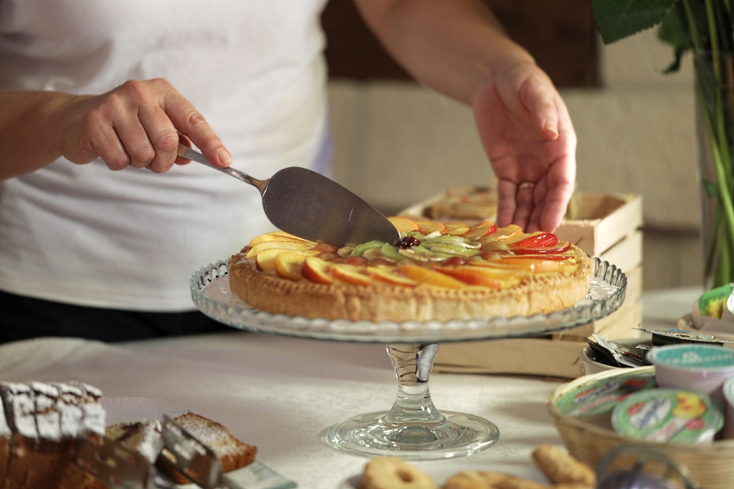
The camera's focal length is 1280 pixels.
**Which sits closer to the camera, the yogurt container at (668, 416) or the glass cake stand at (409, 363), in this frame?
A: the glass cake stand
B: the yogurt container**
B

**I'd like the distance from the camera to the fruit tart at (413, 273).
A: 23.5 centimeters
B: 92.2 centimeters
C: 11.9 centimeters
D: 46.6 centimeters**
B

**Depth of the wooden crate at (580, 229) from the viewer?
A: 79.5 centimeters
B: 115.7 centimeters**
B

